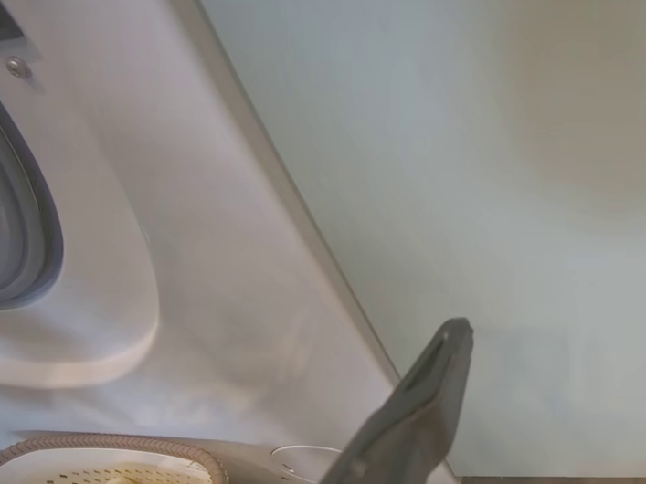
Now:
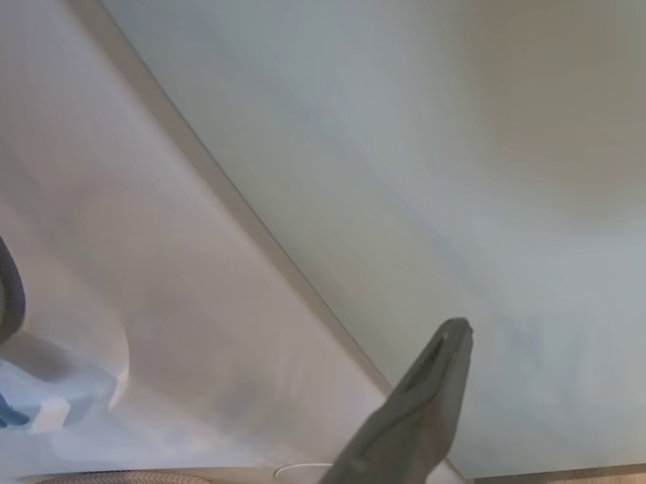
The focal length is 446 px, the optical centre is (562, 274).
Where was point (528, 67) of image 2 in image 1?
[572, 107]
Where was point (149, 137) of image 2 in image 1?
[221, 130]
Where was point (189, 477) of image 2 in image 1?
[188, 447]
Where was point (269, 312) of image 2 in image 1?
[298, 298]
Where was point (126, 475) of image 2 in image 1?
[125, 439]
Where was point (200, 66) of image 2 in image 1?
[281, 74]
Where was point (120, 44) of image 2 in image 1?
[211, 47]
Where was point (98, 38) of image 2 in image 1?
[191, 39]
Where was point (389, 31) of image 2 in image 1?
[455, 65]
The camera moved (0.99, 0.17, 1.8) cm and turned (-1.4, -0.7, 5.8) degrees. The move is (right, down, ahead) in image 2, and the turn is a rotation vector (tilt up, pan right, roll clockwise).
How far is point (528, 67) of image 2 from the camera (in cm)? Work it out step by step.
Match in image 1: (572, 107)
Lens distortion: small
Without the rotation = (572, 107) rotated by (1.4, 0.7, -5.8) degrees = (560, 94)
Parallax in x = 560 - 528 = 32 px
Pixels from centre = 560 - 562 = -2 px
Depth = (focal length · move right - pixels from centre · move ahead) / parallax = (446 · 0.99 - (-2) · 1.8) / 32 = (441.54 - (-3.6)) / 32 = 445.14 / 32 = 13.9 cm
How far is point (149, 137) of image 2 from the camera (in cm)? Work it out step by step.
Match in image 1: (221, 130)
Lens distortion: too large to triangulate
Depth by eye ≈ 14.9 cm
